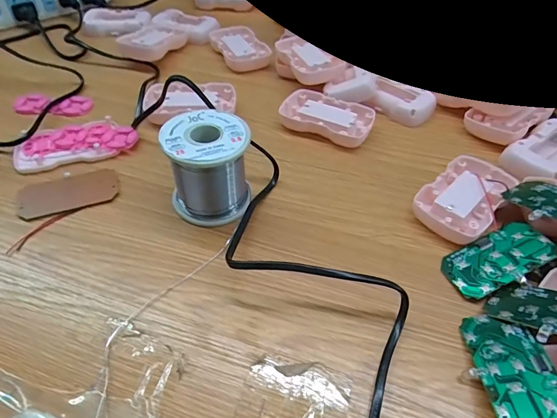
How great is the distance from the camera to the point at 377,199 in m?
0.326

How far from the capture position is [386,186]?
0.337 m

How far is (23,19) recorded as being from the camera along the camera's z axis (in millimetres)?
542

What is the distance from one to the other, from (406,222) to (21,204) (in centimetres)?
30.4

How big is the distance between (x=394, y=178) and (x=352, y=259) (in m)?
0.099

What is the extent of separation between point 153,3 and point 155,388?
0.531m

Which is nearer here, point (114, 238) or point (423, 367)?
point (423, 367)

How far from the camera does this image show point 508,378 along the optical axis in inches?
8.44

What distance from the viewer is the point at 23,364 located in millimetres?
226

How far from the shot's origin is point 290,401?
0.215 metres

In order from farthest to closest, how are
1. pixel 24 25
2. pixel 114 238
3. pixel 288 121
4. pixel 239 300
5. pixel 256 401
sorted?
pixel 24 25 > pixel 288 121 > pixel 114 238 > pixel 239 300 > pixel 256 401

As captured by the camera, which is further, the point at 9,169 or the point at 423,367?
the point at 9,169

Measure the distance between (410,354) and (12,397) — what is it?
0.739ft

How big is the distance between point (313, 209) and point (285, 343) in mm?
116

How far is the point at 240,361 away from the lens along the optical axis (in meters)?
0.230

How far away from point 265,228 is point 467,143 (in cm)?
21.9

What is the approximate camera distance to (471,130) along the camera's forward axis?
1.247 ft

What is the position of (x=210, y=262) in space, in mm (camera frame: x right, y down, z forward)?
(-48, 38, 278)

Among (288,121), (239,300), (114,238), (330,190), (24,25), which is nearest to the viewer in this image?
(239,300)

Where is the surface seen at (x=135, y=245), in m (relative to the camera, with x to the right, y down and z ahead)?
(-0.104, 0.026, 0.286)

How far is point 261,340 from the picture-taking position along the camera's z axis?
0.239 meters

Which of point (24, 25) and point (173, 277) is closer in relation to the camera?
point (173, 277)

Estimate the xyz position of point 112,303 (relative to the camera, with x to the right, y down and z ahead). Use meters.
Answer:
(-0.107, 0.061, 0.253)
